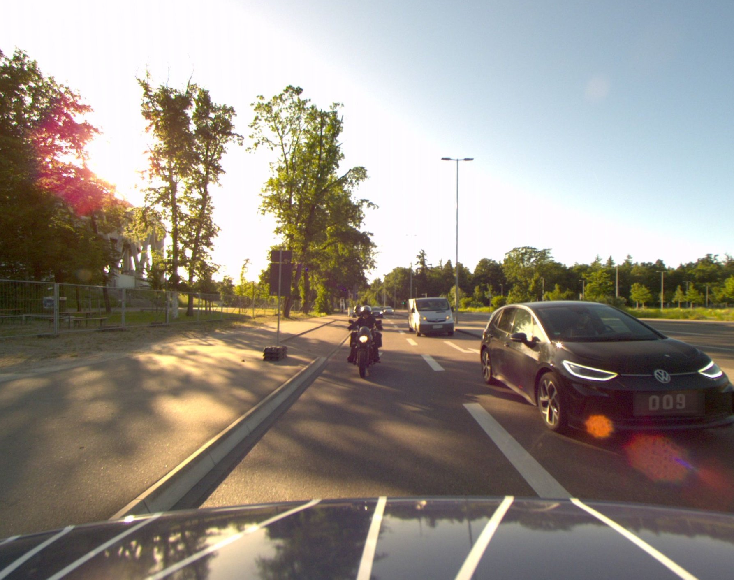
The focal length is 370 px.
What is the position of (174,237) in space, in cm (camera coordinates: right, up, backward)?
(-1448, 391, -2939)

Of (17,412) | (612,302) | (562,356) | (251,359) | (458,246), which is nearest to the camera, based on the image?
(562,356)

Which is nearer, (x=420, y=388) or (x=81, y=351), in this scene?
(x=420, y=388)

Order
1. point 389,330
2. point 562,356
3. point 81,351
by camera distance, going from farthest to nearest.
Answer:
point 389,330 > point 81,351 > point 562,356

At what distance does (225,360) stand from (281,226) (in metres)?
31.3

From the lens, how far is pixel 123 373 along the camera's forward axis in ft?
27.9

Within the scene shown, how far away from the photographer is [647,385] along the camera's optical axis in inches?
146

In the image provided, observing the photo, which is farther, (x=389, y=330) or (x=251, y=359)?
(x=389, y=330)

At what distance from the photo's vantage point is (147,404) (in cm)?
592

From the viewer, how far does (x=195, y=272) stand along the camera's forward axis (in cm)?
3213

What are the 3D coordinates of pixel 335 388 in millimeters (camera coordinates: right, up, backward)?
(-630, -2081, -7815)

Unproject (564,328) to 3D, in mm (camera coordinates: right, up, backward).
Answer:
(3298, -646, -6043)

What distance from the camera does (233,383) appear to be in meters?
7.49

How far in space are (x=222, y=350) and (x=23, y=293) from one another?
69.6 ft

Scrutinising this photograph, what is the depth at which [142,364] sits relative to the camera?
9.74m

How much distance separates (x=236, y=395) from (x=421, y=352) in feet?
25.5

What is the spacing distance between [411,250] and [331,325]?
31.1 meters

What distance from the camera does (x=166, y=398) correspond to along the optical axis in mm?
6350

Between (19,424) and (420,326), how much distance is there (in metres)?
15.1

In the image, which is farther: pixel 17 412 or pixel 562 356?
pixel 17 412

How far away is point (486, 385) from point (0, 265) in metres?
32.4

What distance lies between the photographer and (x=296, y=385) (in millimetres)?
7652

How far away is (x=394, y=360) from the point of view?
451 inches
